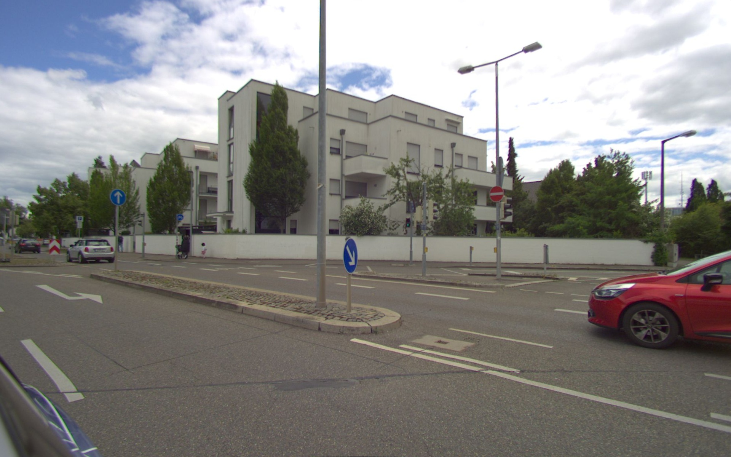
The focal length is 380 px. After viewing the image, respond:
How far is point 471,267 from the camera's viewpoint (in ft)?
71.5

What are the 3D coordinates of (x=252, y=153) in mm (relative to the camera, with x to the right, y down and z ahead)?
(-7105, -4746, 25170)

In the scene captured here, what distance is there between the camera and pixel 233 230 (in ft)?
83.2

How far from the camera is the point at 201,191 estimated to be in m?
44.4

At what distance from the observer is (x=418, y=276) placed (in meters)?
15.0

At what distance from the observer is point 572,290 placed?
11.3m

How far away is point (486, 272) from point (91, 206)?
43.9m

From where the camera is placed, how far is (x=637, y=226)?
2384cm

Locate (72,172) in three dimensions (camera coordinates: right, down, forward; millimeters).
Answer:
(-36626, -6755, 48452)

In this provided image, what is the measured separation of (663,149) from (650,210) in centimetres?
404

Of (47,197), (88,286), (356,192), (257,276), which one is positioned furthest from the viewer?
(47,197)

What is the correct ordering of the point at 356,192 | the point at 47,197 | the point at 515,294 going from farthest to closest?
1. the point at 47,197
2. the point at 356,192
3. the point at 515,294

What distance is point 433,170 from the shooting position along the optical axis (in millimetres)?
24541

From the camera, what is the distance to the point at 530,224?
35808 mm

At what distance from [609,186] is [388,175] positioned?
47.7 feet

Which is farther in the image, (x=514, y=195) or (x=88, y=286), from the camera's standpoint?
(x=514, y=195)

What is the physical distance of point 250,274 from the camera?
14991mm

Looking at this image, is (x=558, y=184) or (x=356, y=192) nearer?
(x=356, y=192)

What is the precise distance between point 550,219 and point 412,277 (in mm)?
25886

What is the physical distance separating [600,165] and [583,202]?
3.24 m

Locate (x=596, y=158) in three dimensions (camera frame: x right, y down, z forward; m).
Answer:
(18.53, -5.24, 29.72)

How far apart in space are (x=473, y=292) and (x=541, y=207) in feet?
90.3

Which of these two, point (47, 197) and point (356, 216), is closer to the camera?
point (356, 216)
